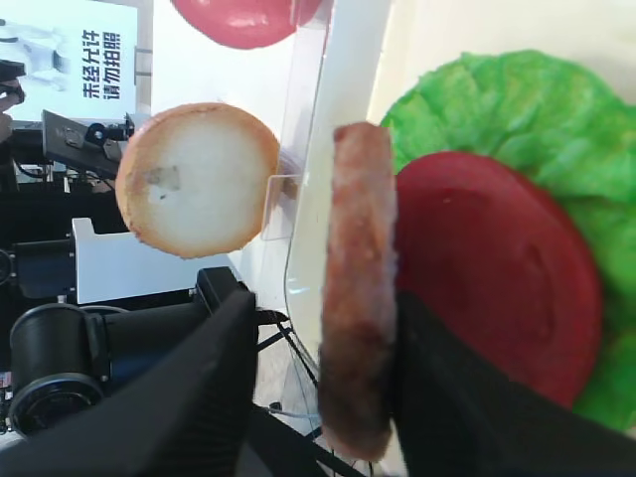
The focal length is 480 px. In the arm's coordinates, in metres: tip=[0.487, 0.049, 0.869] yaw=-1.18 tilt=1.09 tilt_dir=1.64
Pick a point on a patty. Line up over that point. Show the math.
Patty: at (358, 288)
Spot straight below the gripper: (461, 301)
Offset right in the picture ~ 0.019 m, after correcting for the viewing angle (in raw pixels, the point is left of the landing spot)
Offset up in the picture ~ 0.012 m
Picture right, in the arm's axes = (cos(yaw), sin(yaw)) = (cos(-1.18), sin(-1.18)) = (0.381, -0.925)
Picture up, in the arm's axes = (-sin(yaw), cos(yaw)) = (0.925, 0.381)
Move = offset right * picture right + offset up * picture up = 0.019 * (0.381, -0.925) + 0.012 * (0.925, 0.381) = (0.018, -0.013) m
Target = tip + move = (0.487, 0.049) + (0.018, -0.013) = (0.505, 0.036) m
Distance to move = sqrt(0.018**2 + (-0.013)**2) = 0.022 m
Already lined up (within 0.02 m)? 0.022 >= 0.02, so no
